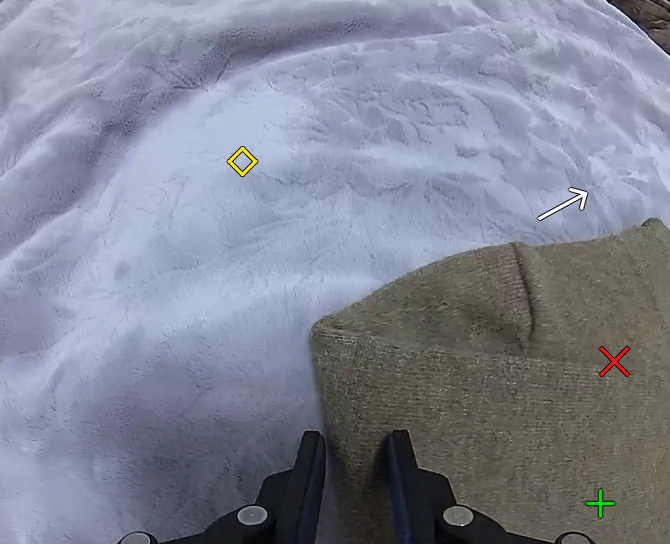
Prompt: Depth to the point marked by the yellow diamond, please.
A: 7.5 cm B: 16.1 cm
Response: B: 16.1 cm

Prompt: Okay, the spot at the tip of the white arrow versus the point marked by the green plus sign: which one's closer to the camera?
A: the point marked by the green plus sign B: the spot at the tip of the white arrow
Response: A: the point marked by the green plus sign

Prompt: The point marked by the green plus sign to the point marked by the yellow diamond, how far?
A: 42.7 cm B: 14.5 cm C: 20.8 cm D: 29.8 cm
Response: C: 20.8 cm

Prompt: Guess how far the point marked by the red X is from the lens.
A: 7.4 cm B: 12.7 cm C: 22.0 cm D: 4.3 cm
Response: B: 12.7 cm

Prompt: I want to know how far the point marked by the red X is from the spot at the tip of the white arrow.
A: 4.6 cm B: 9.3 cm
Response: B: 9.3 cm

